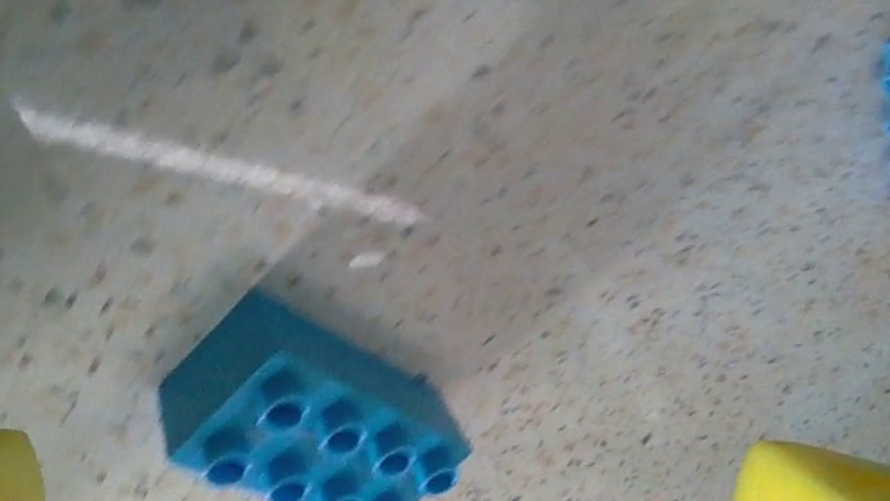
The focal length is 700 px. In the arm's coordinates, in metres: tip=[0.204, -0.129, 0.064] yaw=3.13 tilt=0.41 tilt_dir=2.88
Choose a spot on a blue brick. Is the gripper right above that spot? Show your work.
Blue brick: at (312, 433)
Going straight down, the gripper lands at: (275, 250)
Offset right in the picture ≈ -0.001 m
Offset up in the picture ≈ -0.032 m
Picture right, in the arm's axes = (cos(yaw), sin(yaw)) = (cos(3.13), sin(3.13)) = (-1.000, 0.012)
Picture up, in the arm's axes = (-sin(yaw), cos(yaw)) = (-0.012, -1.000)
Move = offset right · picture right + offset up · picture up = -0.001 · (-1.000, 0.012) + (-0.032) · (-0.012, -1.000) = (0.001, 0.032) m
New position = tip + move = (0.204, -0.129) + (0.001, 0.032) = (0.205, -0.097) m
Length of the move = √(0.001² + 0.032²) = 0.032 m
Lined up (within 0.02 m)? 0.032 ≥ 0.02, so no
